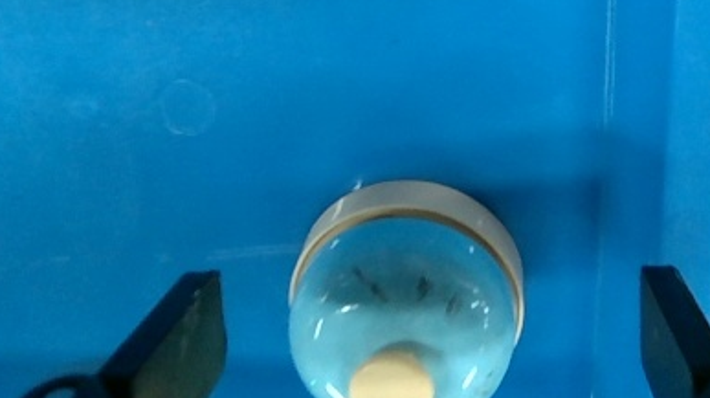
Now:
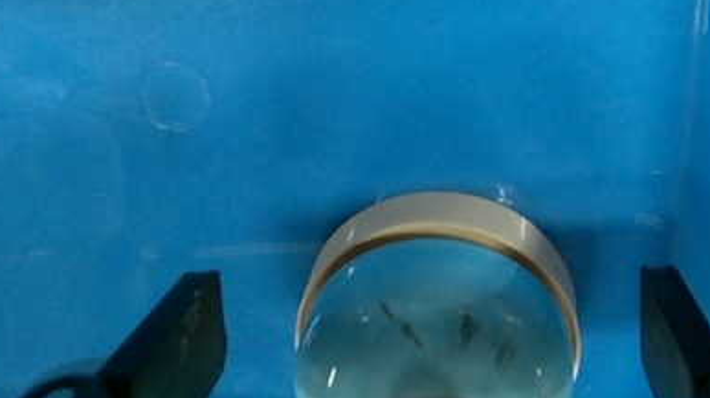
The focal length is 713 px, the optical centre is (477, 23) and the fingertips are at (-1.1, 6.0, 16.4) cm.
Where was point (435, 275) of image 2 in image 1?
[399, 247]
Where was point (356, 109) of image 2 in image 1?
[335, 112]
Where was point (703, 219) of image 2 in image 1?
[621, 174]
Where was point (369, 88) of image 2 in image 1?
[345, 95]
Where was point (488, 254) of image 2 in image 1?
[441, 228]
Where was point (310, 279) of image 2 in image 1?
[302, 253]
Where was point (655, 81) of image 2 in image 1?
[577, 73]
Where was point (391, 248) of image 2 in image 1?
[364, 226]
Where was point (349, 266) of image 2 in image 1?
[331, 242]
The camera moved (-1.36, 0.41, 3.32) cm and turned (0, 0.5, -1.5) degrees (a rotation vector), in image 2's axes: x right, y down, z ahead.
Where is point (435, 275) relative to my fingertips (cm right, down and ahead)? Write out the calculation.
Match in image 1: (399, 247)
Lens distortion: small
Corrected for the turn = (399, 247) rotated by (0, -0.5, 1.5) degrees = (387, 245)
Disparity in x = 387 − 435 = -48 px
Pixels from centre = 387 − 477 = -90 px
Depth = (focal length × move right − pixels from centre × move ahead) ÷ disparity = (713 × (-1.36) − (-90) × 3.32) ÷ (-48) = (-969.68 − (-298.8)) ÷ (-48) = -670.88 ÷ (-48) = 14.0 cm
Right of the camera = (x − centre x) × depth ÷ focal length = (435 − 477) × 14.0 ÷ 713 = -0.8 cm
Down from the camera = (y − centre y) × depth ÷ focal length = (275 − 23) × 14.0 ÷ 713 = 4.9 cm
Offset = (right, down, depth) − fingertips = (-0.8, 4.9, 14.0) − (-1.1, 6.0, 16.4) = (0.3, -1.1, -2.4) cm
Between the fingers? maybe
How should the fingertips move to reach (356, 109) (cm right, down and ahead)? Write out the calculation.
Match in image 1: (335, 112)
Lens distortion: small
Corrected for the turn = (335, 112) rotated by (0, -0.5, 1.5) degrees = (326, 108)
Disparity in x = 326 − 356 = -30 px
Pixels from centre = 326 − 477 = -151 px
Depth = (focal length × move right − pixels from centre × move ahead) ÷ disparity = (713 × (-1.36) − (-151) × 3.32) ÷ (-30) = (-969.68 − (-501.32)) ÷ (-30) = -468.36 ÷ (-30) = 15.6 cm
Right of the camera = (x − centre x) × depth ÷ focal length = (356 − 477) × 15.6 ÷ 713 = -2.6 cm
Down from the camera = (y − centre y) × depth ÷ focal length = (109 − 23) × 15.6 ÷ 713 = 1.9 cm
Offset = (right, down, depth) − fingertips = (-2.6, 1.9, 15.6) − (-1.1, 6.0, 16.4) = (-1.5, -4.1, -0.8) cm
Between the fingers? no
